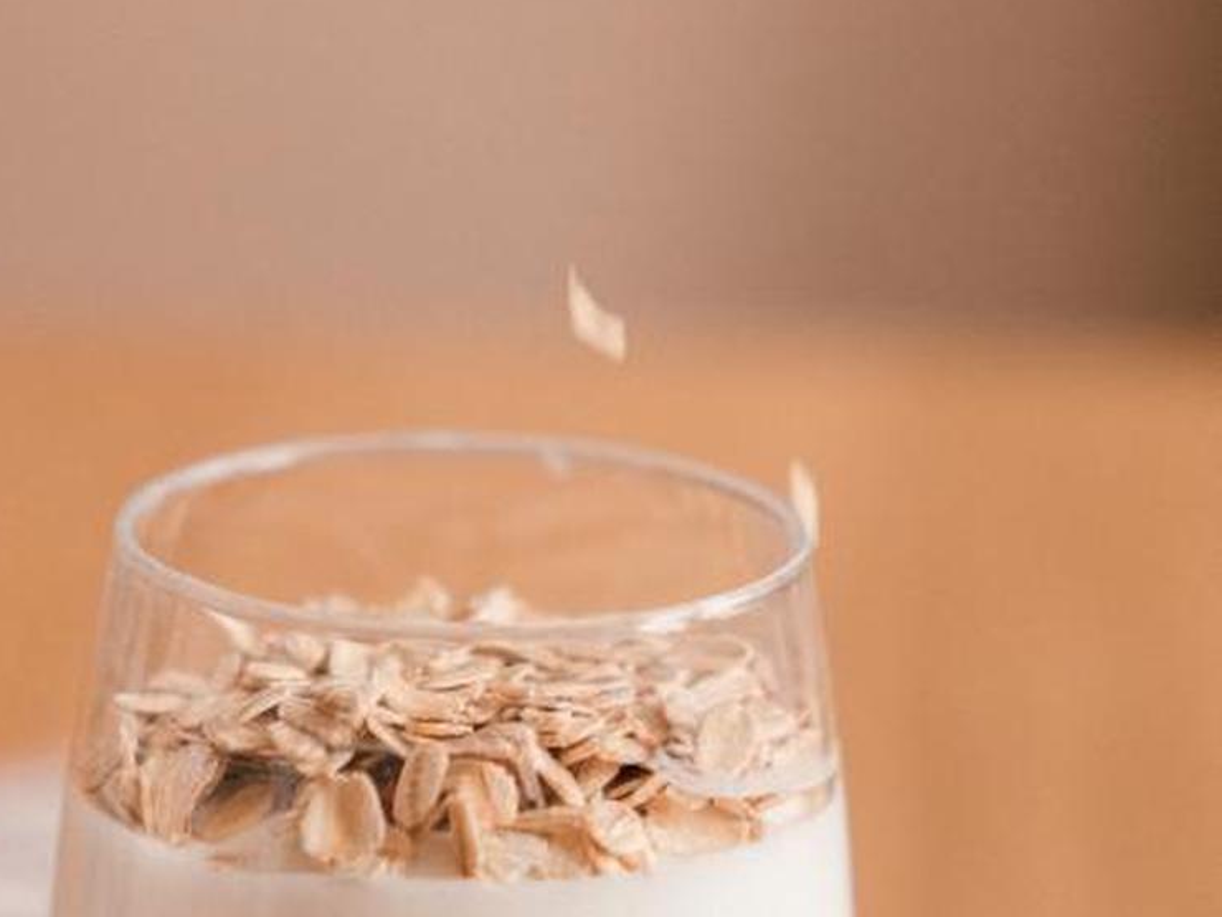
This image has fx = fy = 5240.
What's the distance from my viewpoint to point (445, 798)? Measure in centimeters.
Roughly 47.4 cm from the viewpoint.

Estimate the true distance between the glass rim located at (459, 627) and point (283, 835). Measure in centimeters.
approx 2.7 cm

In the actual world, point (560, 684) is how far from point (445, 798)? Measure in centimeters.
Estimated: 1.8 cm.

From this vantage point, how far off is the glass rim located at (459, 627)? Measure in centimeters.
Maybe 48.7 cm.

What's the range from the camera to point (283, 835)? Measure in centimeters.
It's 47.7 cm away.

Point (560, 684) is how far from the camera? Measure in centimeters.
I'd estimate 48.4 cm.

